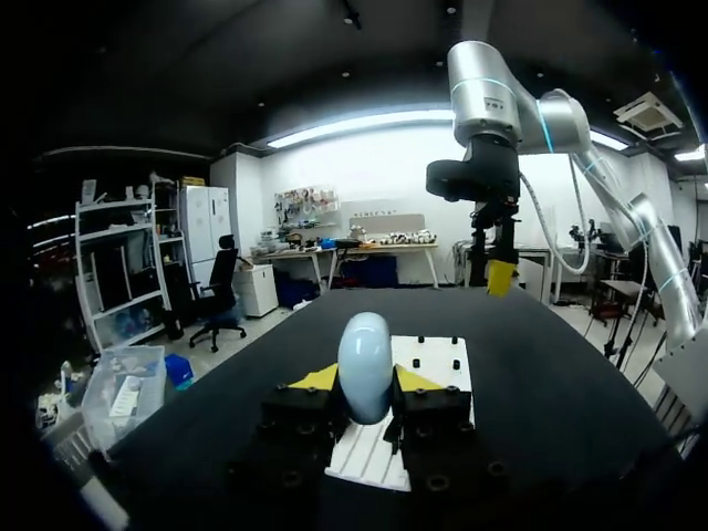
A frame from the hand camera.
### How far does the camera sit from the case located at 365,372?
about 0.09m

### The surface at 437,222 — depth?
about 2.97m

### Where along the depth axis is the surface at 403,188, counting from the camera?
about 3.02m

